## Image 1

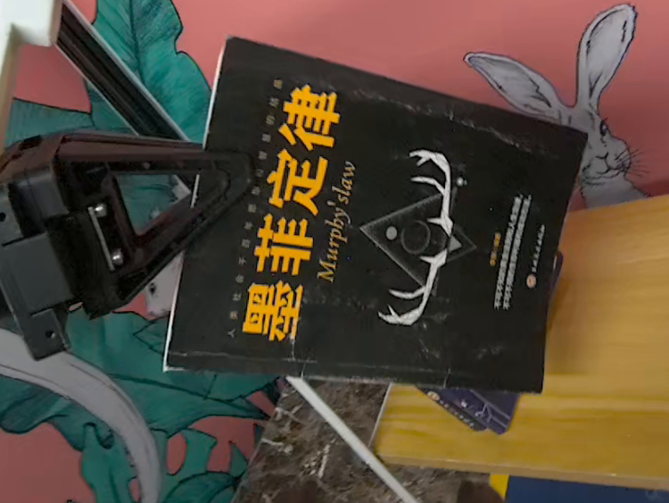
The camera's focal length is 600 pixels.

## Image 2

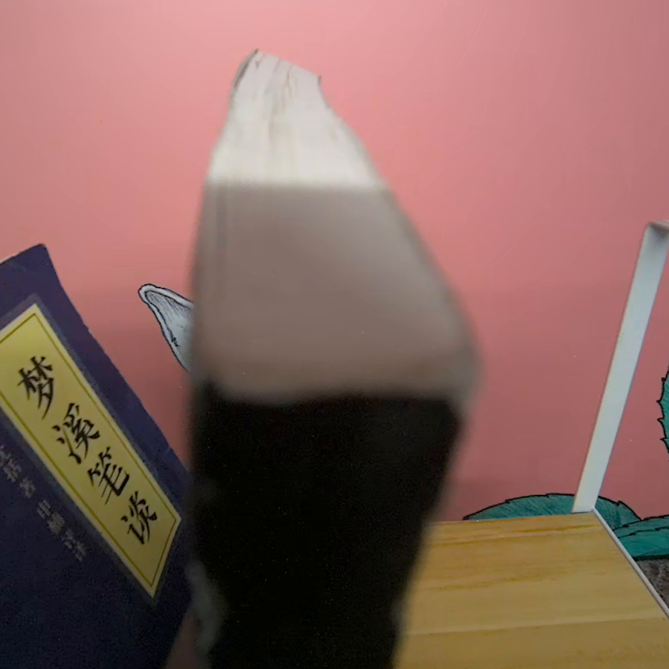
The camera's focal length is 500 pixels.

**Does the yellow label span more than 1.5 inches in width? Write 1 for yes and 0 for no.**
0

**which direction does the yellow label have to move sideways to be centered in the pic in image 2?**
Right

